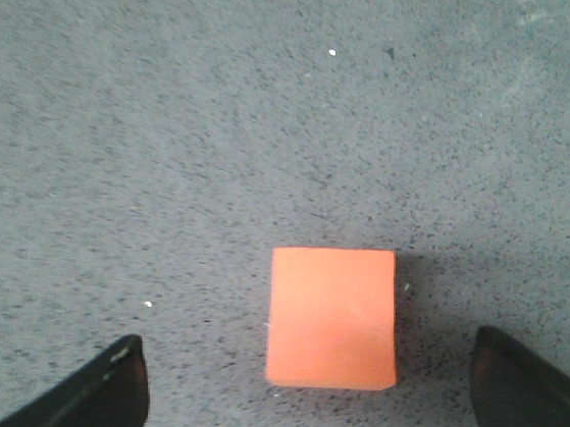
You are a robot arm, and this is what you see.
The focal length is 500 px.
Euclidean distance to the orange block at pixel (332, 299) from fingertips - 121 millimeters
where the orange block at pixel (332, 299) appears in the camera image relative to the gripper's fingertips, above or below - above
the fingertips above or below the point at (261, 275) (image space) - below
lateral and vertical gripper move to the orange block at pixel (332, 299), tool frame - right 8 millimeters; down 42 millimeters
